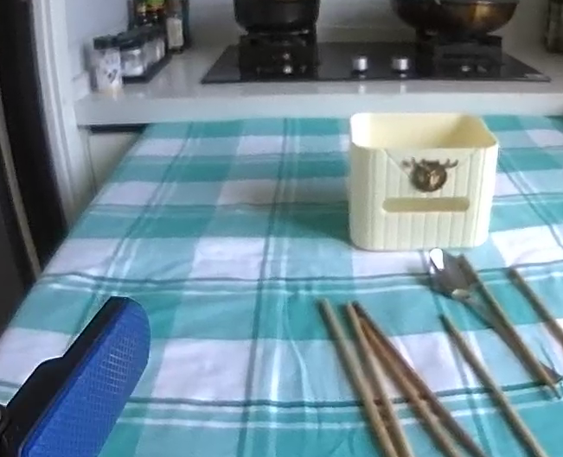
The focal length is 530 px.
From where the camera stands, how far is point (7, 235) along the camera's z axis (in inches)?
42.70

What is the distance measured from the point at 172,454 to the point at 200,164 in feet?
1.798

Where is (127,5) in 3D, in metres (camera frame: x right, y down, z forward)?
(-0.423, -0.565, 1.280)

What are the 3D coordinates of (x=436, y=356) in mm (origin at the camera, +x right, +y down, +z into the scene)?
(132, 115, 447)

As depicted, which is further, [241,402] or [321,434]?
[241,402]

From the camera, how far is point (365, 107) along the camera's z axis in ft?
3.222

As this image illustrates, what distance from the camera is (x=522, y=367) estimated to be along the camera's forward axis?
42.3 cm

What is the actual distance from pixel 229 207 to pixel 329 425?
1.265ft

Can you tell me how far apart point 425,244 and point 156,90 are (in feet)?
2.274

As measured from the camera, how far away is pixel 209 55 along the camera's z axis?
1.324 m

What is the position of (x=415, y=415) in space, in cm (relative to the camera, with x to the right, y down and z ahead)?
(9.9, 14.9, 39.2)

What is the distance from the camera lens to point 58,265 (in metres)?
0.600

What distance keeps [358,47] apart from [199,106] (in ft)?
1.778

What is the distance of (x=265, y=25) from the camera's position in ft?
3.811

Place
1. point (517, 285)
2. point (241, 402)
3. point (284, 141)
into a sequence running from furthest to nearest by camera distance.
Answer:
point (284, 141)
point (517, 285)
point (241, 402)

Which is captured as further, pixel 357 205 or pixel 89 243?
pixel 89 243

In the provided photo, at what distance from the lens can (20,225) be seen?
1072 millimetres

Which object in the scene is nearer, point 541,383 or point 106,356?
point 106,356

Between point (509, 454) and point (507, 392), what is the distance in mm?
68

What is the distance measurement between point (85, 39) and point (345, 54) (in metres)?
0.626

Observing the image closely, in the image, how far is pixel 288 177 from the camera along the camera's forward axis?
79.5 centimetres

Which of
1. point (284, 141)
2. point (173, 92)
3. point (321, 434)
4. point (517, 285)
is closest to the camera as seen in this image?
point (321, 434)

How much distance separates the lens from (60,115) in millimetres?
961
